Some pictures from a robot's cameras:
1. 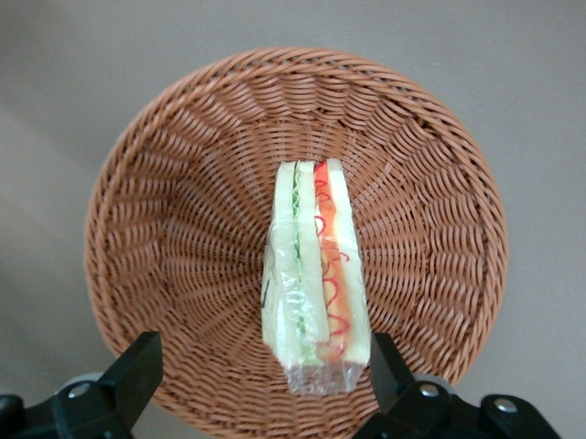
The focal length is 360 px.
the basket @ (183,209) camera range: 0.286 metres
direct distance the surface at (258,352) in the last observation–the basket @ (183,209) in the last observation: 0.135 metres
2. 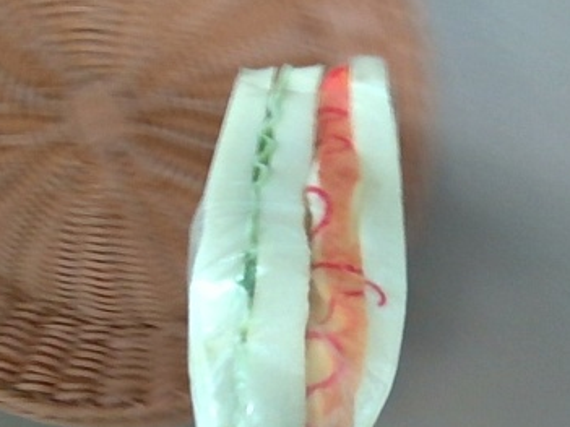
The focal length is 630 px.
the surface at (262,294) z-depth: 0.130 metres
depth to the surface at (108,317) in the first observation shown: 0.254 metres
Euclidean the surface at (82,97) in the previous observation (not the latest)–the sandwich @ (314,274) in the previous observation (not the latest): 0.241 metres
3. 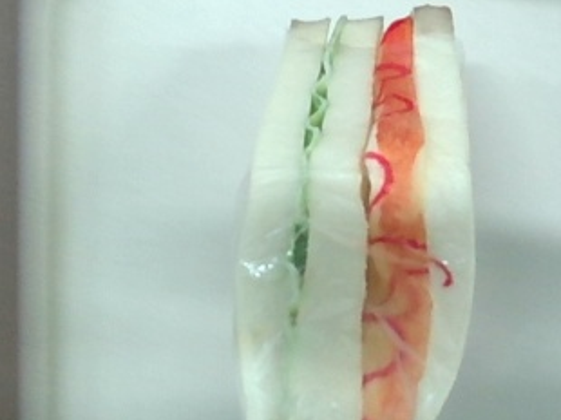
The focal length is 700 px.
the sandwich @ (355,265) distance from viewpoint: 0.133 metres
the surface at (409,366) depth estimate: 0.126 metres
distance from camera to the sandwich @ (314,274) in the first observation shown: 0.203 metres
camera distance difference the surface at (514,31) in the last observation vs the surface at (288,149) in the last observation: 0.089 metres
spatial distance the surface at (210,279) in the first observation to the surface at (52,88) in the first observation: 0.201 metres
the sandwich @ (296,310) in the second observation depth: 0.129 metres
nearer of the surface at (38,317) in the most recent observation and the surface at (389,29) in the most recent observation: the surface at (389,29) in the most recent observation
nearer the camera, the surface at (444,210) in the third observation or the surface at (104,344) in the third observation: the surface at (444,210) in the third observation
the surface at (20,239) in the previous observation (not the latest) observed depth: 0.330 metres
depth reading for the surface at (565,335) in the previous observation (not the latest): 0.312 metres
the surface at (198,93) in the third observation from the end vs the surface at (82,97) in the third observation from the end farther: the surface at (82,97) in the third observation from the end
